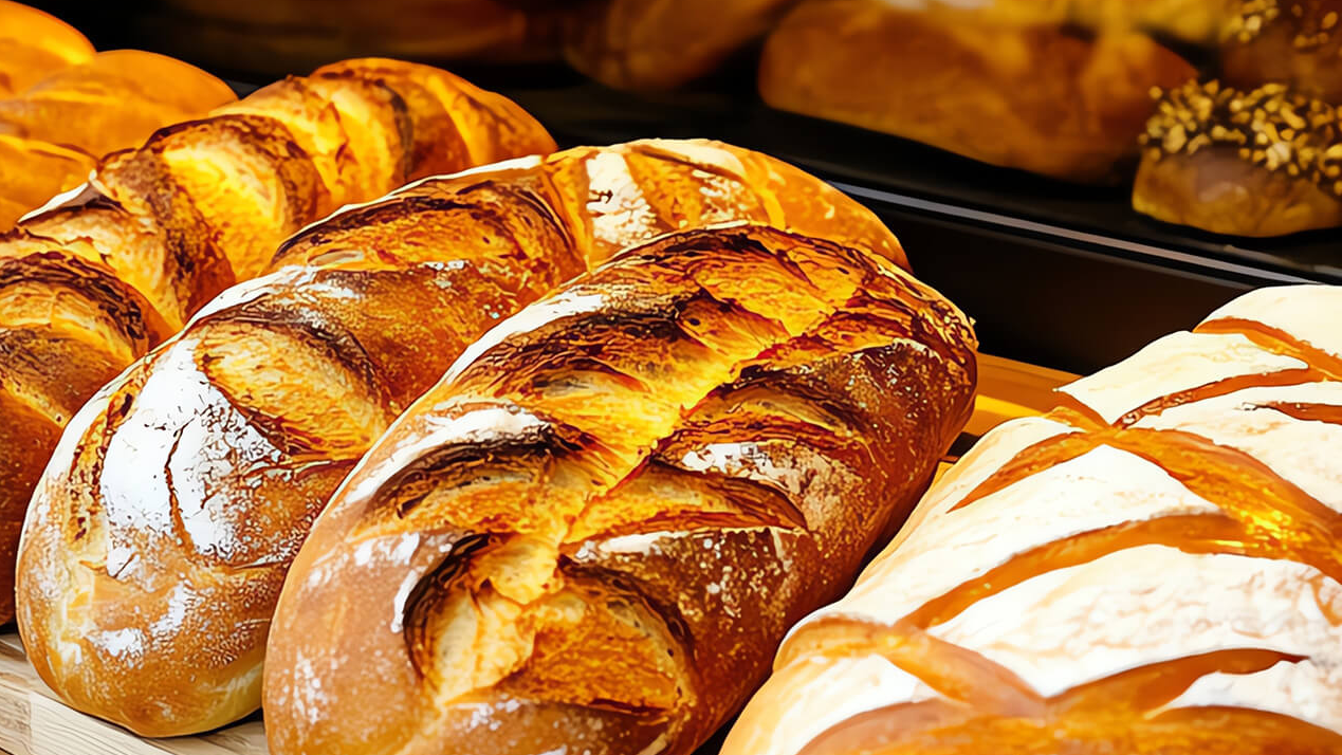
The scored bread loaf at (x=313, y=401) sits 672 millimeters from the camera.
